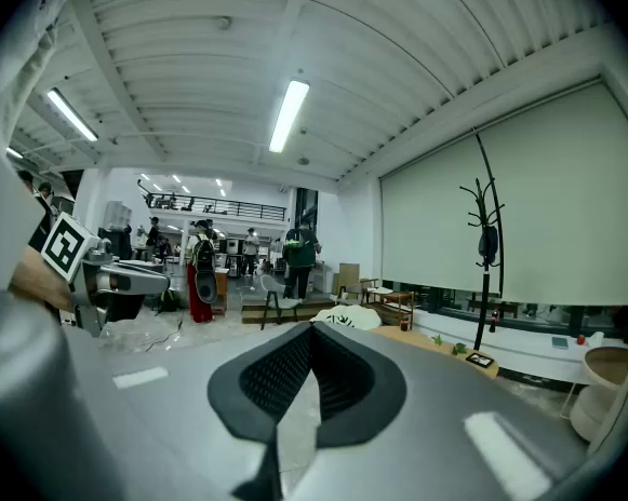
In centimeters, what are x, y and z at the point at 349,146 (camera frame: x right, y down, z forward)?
(57.6, -166.5, 230.9)

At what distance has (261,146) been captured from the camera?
7.068 ft

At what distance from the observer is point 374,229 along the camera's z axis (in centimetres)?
260.8

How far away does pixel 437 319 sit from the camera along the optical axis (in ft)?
5.36

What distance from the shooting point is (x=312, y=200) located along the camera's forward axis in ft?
17.97

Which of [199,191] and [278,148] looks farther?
[199,191]

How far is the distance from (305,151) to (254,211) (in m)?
3.05

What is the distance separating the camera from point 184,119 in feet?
4.89

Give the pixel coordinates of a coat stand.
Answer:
(483, 254)

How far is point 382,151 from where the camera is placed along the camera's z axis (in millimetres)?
2237

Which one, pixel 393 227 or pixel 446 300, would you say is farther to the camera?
pixel 393 227

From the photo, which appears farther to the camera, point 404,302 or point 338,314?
point 404,302

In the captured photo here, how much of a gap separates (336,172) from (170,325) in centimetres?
385.9

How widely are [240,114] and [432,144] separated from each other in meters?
2.55

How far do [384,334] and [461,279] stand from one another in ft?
3.70

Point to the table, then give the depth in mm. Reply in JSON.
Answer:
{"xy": [443, 348], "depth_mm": 882}

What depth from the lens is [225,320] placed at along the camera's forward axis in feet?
7.47

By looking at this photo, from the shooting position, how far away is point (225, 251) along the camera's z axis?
452.8 centimetres

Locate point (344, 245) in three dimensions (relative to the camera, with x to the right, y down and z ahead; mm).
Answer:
(628, -99, 3371)
